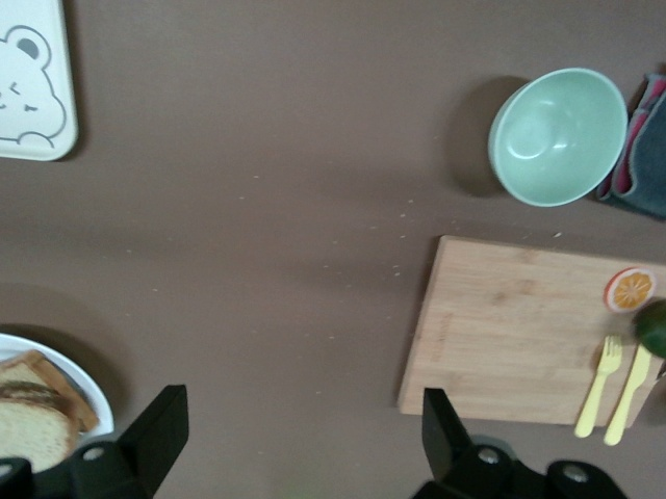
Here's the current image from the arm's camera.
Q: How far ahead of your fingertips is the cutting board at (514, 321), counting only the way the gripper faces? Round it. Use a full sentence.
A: The approach-axis offset between the TCP and the cutting board at (514, 321) is 30 centimeters.
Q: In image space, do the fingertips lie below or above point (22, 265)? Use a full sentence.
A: The fingertips appear below point (22, 265) in the shot.
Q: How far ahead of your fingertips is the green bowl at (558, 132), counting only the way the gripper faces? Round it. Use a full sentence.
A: The approach-axis offset between the TCP and the green bowl at (558, 132) is 24 centimeters.
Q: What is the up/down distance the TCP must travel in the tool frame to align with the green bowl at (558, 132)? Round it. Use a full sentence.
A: From the hand camera's perspective, the green bowl at (558, 132) is offset from the gripper centerline by 15 centimeters up.
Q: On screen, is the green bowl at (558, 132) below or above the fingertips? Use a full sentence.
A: In the picture, the green bowl at (558, 132) is above the fingertips.
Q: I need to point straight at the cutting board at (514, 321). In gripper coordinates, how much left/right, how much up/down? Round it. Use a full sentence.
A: The sideways and vertical offset from the gripper's axis to the cutting board at (514, 321) is 22 centimeters right and 6 centimeters down.
